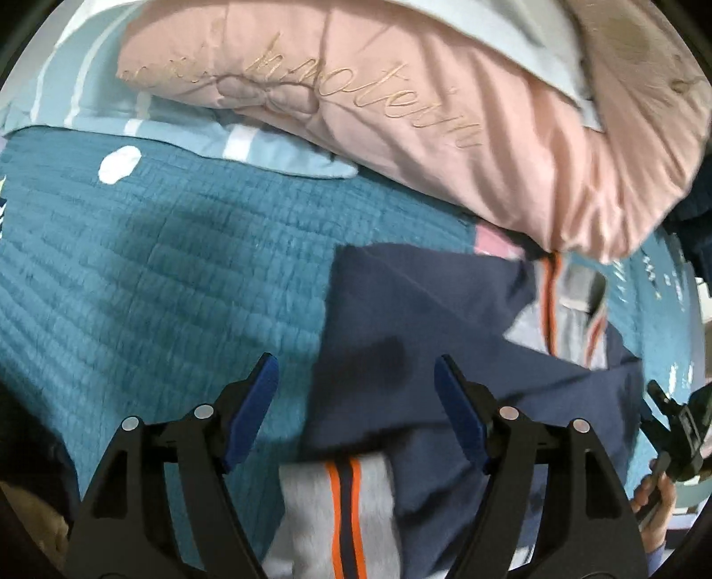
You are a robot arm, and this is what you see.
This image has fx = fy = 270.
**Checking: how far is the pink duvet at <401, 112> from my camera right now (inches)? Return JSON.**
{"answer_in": 4.7}

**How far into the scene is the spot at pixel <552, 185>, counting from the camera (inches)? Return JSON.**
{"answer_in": 5.1}

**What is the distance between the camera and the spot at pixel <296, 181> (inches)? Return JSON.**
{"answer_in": 6.7}

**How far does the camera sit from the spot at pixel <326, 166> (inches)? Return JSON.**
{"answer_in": 6.7}

